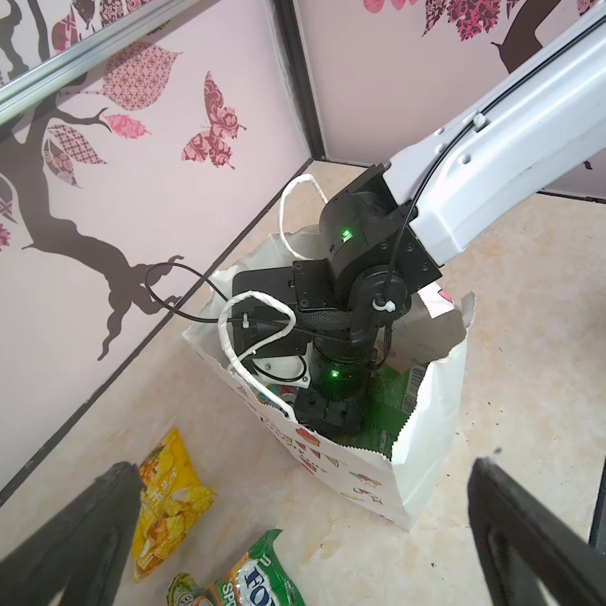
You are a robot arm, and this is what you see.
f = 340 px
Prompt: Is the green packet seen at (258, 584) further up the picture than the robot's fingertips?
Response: no

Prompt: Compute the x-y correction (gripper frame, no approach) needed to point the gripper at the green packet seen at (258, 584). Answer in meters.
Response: left: 0.041 meters, down: 0.336 meters

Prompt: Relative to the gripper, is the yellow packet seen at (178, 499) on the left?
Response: yes

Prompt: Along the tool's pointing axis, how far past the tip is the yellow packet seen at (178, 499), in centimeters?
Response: approximately 22.3 centimeters

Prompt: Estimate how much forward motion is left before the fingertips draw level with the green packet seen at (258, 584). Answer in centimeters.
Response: approximately 12.9 centimeters

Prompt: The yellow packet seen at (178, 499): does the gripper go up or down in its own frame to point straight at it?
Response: down

